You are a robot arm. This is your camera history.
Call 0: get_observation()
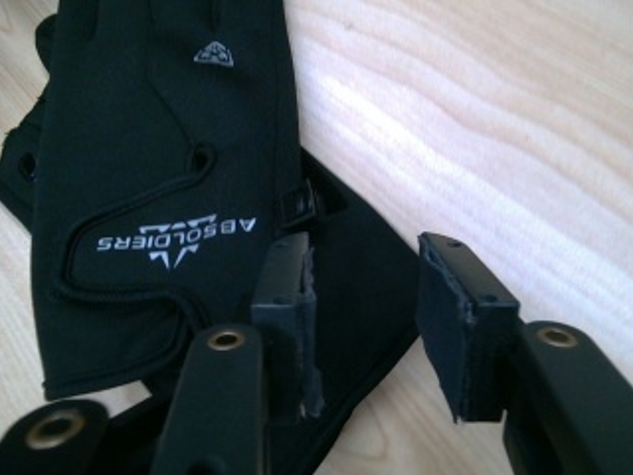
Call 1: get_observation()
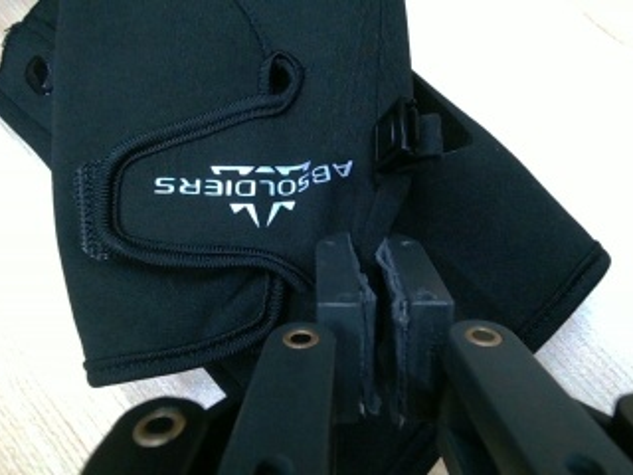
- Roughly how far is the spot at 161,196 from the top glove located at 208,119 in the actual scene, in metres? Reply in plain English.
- 0.019 meters
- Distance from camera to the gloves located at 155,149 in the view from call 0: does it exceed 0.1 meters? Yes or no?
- Yes
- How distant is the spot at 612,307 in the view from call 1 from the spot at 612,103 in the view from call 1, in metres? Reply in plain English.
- I get 0.059 meters.
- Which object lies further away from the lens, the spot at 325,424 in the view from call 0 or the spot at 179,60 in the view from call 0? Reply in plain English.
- The spot at 179,60 in the view from call 0 is further.
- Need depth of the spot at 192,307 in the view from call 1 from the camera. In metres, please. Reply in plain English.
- About 0.088 meters from the camera.
